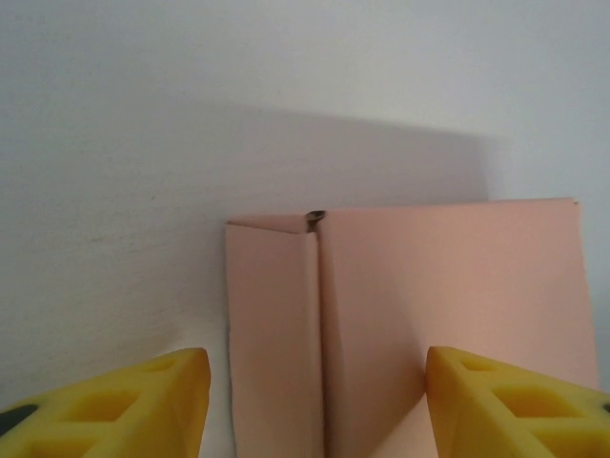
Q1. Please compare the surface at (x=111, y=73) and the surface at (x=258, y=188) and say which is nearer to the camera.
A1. The surface at (x=111, y=73).

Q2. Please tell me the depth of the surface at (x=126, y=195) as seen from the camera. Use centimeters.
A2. Approx. 9.3 centimetres.

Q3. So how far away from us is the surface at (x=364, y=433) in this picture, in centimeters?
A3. Approx. 7.9 centimetres.

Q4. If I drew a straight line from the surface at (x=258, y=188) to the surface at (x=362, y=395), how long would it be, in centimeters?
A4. Approx. 6.5 centimetres.

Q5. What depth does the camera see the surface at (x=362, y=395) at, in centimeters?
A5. Approx. 8.0 centimetres.

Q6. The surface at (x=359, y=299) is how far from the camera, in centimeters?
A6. Approx. 8.1 centimetres.

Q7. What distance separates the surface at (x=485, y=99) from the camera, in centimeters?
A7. Approx. 19.0 centimetres.

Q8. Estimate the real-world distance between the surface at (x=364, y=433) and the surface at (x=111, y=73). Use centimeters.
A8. Approx. 10.1 centimetres.

